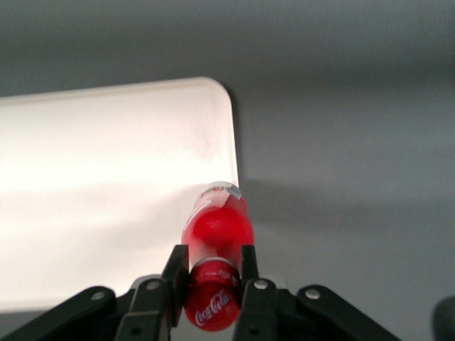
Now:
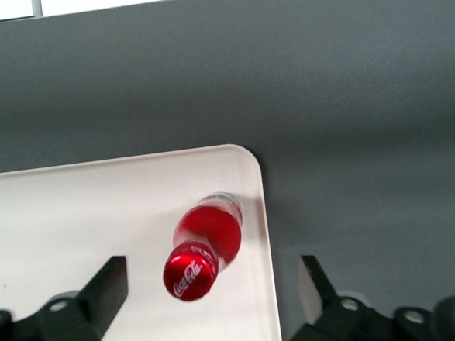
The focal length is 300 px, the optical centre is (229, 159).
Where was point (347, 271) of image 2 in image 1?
[308, 203]
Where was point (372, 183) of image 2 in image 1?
[337, 122]
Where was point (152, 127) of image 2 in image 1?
[129, 61]
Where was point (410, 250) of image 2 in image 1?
[367, 186]
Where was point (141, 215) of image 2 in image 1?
[119, 146]
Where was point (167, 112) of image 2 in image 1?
[143, 47]
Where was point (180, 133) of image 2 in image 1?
[157, 68]
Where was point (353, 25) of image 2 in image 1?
out of view
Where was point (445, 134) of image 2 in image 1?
[411, 77]
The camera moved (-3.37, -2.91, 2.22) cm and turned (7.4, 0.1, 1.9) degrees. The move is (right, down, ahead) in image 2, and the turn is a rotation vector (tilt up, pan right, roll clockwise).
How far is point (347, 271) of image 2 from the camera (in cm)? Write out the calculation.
Same point in image 1: (308, 203)
Lens distortion: small
Without the rotation = (308, 203) rotated by (-7.4, -0.1, -1.9) degrees = (312, 241)
Parallax in x = 312 - 347 = -35 px
Pixels from centre = 312 - 229 = 83 px
Depth = (focal length · move right - pixels from centre · move ahead) / parallax = (300 · (-3.37) - 83 · 2.22) / (-35) = (-1011 - 184.26) / (-35) = -1195.26 / (-35) = 34.2 cm
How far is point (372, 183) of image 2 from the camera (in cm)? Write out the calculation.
Same point in image 1: (337, 122)
Lens distortion: small
Without the rotation = (337, 122) rotated by (-7.4, -0.1, -1.9) degrees = (335, 157)
Parallax in x = 335 - 372 = -37 px
Pixels from centre = 335 - 229 = 106 px
Depth = (focal length · move right - pixels from centre · move ahead) / parallax = (300 · (-3.37) - 106 · 2.22) / (-37) = (-1011 - 235.32) / (-37) = -1246.32 / (-37) = 33.7 cm
